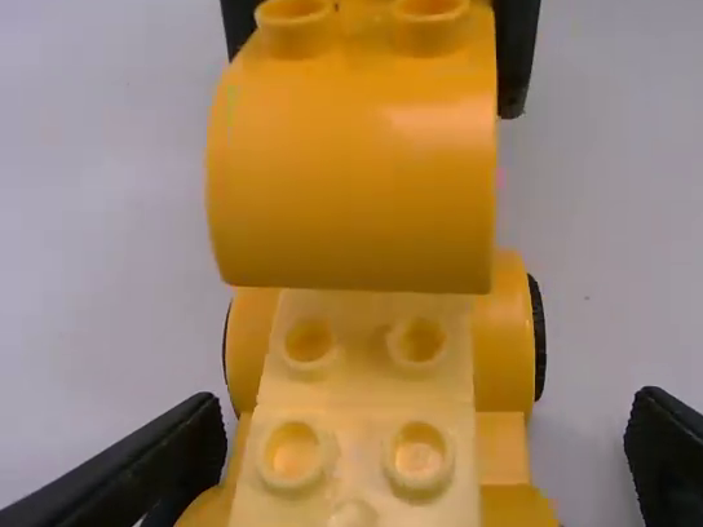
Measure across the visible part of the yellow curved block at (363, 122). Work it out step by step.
Actual size ≈ 3.1 cm
Edges: (211, 118), (494, 127)
Size in pixels = sqrt((494 - 211)^2 + (127 - 118)^2) = 283 px
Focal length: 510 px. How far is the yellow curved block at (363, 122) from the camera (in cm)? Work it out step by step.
Distance = focal length * actual size / size in pixels = 510 * 3.1 / 283 = 5.6 cm
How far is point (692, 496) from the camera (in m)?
0.08
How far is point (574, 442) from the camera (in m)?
0.11
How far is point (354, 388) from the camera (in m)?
0.07
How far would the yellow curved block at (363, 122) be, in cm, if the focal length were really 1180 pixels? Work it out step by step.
Distance = focal length * actual size / size in pixels = 1180 * 3.1 / 283 = 12.9 cm
